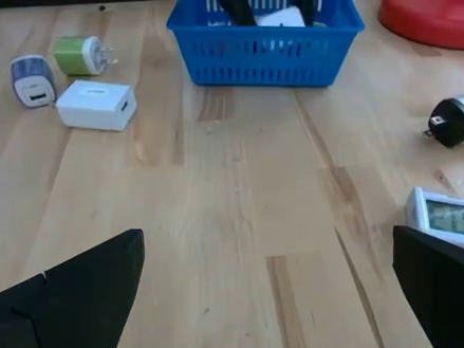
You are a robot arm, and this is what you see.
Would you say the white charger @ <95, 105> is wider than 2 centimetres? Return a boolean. true
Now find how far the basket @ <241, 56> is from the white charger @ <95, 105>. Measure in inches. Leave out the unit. 4.7
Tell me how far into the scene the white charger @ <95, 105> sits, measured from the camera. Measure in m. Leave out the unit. 0.256
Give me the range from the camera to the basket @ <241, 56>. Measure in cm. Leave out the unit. 27.5
